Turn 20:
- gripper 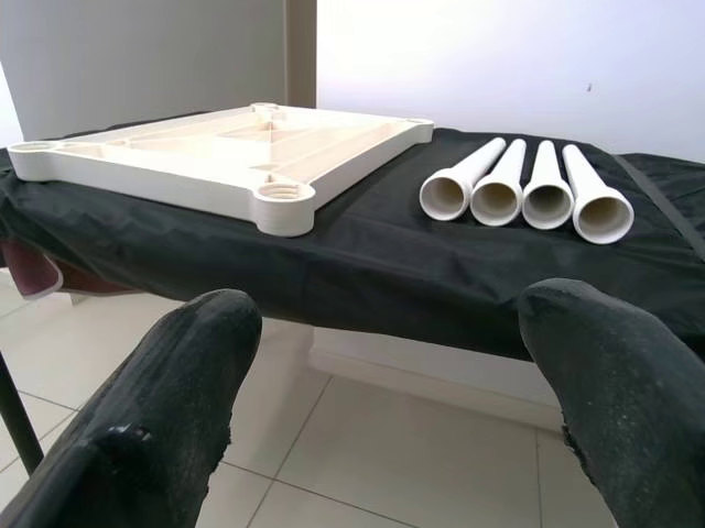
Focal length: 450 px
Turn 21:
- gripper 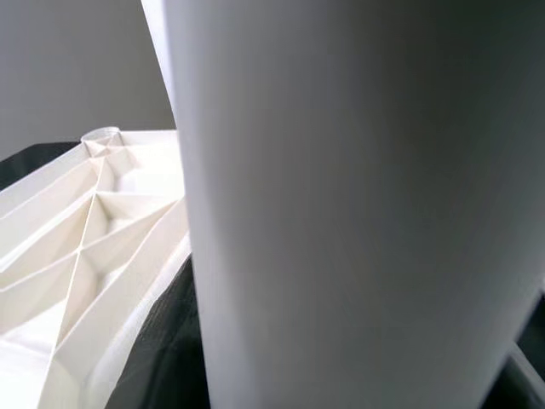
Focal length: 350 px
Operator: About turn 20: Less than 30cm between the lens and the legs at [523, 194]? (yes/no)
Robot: no
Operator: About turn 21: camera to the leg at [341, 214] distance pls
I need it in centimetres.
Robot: 5.1cm, roughly.
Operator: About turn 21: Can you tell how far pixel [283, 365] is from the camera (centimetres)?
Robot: I'd estimate 6.1cm.
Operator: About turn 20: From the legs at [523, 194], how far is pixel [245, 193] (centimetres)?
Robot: The distance is about 23.7cm.
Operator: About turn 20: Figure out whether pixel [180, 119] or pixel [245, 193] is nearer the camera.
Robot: Pixel [245, 193] is nearer.
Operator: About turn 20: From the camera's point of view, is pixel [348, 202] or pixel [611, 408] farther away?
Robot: Pixel [348, 202] is more distant.
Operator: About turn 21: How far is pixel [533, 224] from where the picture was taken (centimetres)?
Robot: It's about 5.1cm away.
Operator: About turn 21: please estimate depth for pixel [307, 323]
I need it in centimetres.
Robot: I'd estimate 5.7cm.
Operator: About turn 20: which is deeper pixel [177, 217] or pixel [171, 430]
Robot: Pixel [177, 217] is further away.
